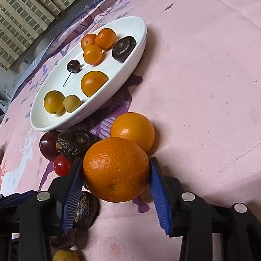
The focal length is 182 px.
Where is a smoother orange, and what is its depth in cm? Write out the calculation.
Pixel: (132, 130)
Edges: (114, 120), (155, 138)
Size in the image = √((155 - 114)² + (138 - 120)²) = 45 px
Real size ≈ 3.6 cm
Depth = focal length · real size / size in the image = 182 · 3.6 / 45 = 14.6 cm
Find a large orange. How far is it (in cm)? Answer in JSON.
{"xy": [115, 169], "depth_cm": 10.1}
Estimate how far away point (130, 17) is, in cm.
29.0
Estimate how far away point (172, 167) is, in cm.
12.9
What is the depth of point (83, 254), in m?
0.126
